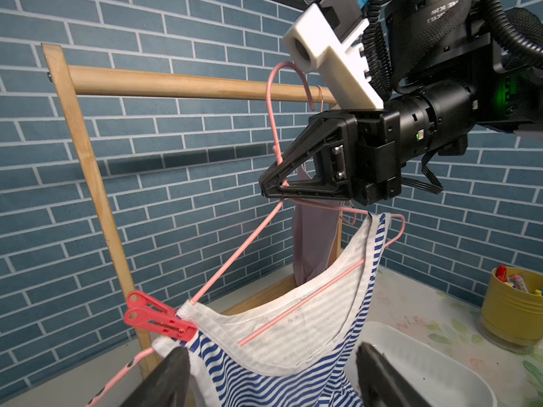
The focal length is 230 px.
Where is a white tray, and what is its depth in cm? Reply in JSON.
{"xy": [450, 386], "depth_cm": 46.2}
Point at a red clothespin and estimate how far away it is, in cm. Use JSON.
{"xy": [151, 315], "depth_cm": 16.0}
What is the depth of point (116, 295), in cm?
61.2
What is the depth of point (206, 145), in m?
0.655
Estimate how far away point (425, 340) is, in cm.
58.4
